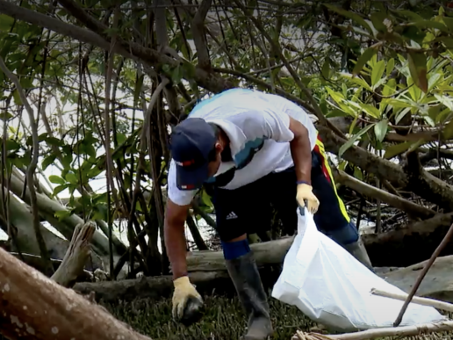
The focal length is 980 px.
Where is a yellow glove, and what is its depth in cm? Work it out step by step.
Location: (186, 301)
Edge pixels: (182, 277), (190, 323)
Span in the image = sqrt((190 - 182)^2 + (323 - 277)^2) = 47 px
Actual span: about 20.9 cm
Distance from the camera = focal length * actual span / span in the image = 980 * 20.9 / 47 = 435.8 cm
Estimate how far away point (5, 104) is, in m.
5.19
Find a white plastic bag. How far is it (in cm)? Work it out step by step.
Location: (340, 286)
Edge pixels: (285, 256), (442, 320)
Span in the image = sqrt((442 - 285)^2 + (320 - 256)^2) = 170 px
Actual span: about 64.1 cm
Distance from the camera = focal length * actual span / span in the image = 980 * 64.1 / 170 = 369.5 cm
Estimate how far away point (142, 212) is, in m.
5.61
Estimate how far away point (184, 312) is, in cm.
433.1
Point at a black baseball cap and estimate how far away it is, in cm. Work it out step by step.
Location: (192, 151)
Edge pixels: (189, 189), (195, 118)
Span in the image = sqrt((195 - 189)^2 + (189 - 118)^2) = 71 px
Actual span: about 27.7 cm
Distance from the camera = focal length * actual span / span in the image = 980 * 27.7 / 71 = 382.3 cm
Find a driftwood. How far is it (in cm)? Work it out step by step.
Location: (75, 255)
Edge pixels: (62, 285), (90, 221)
Span in the image = sqrt((90 - 62)^2 + (285 - 221)^2) = 70 px
Actual span: about 30.8 cm
Distance from the camera = focal length * actual span / span in the image = 980 * 30.8 / 70 = 431.2 cm
